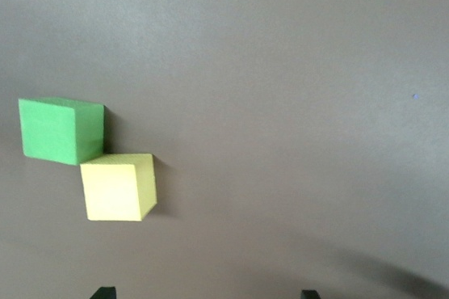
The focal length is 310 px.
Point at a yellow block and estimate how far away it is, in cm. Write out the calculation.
Position in the image: (119, 187)
Edge pixels: (84, 190), (156, 185)
Apparent span = √((156 - 84)² + (190 - 185)²) = 72 px
Real span ≈ 8.1 cm
Distance = focal length × real span / apparent span = 310 × 8.1 / 72 = 34.9 cm
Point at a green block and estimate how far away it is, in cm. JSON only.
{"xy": [60, 130], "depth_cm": 32.1}
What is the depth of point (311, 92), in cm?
34.2
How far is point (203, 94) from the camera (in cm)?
35.3
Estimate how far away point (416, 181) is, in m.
0.360
